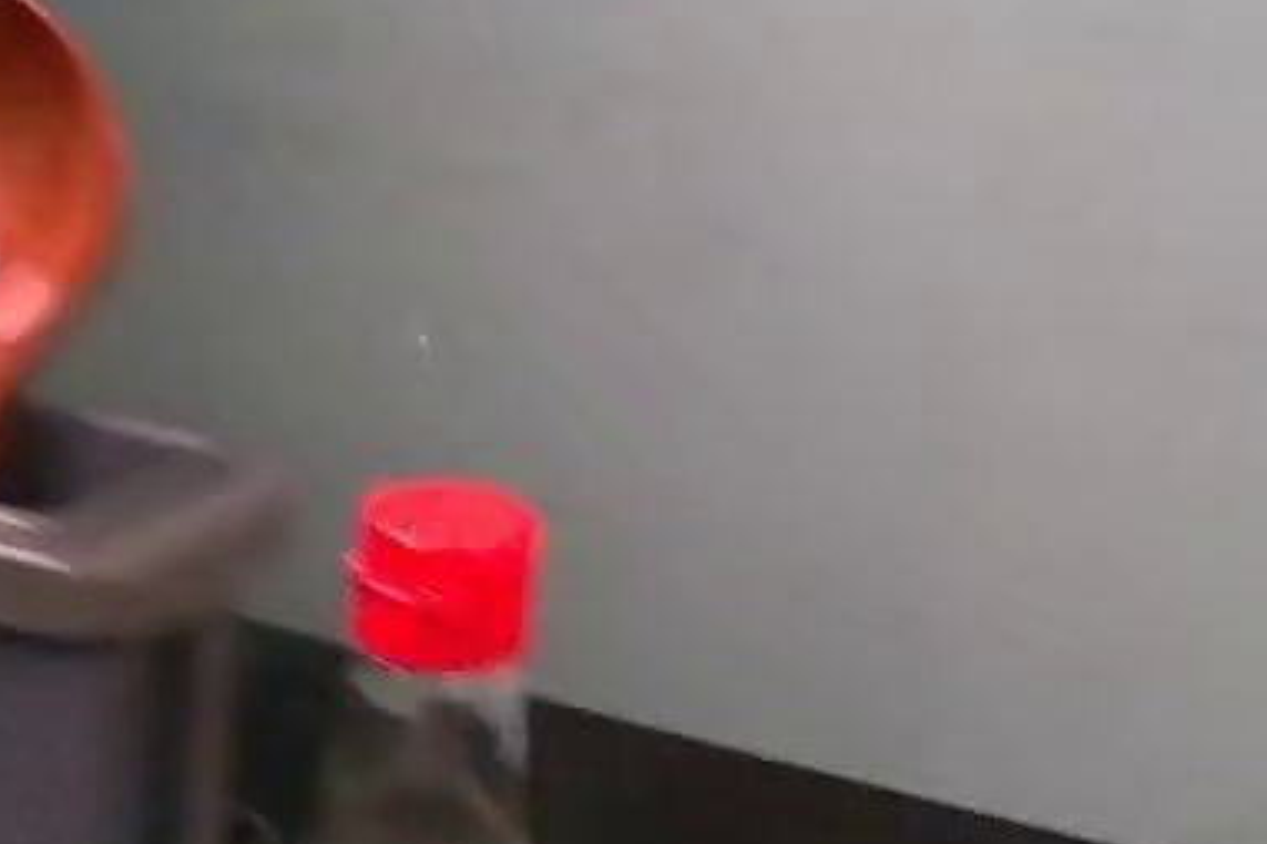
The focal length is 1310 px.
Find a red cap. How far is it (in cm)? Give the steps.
Position in the image: (447, 559)
Endpoints: (431, 669), (456, 481)
Span in pixels = √((456 - 431)² + (669 - 481)²) = 190 px
True span ≈ 3.1 cm
Distance = focal length × true span / span in pixels = 1310 × 3.1 / 190 = 21.4 cm
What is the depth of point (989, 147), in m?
0.683
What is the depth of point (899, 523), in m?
0.752
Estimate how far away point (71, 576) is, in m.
0.189
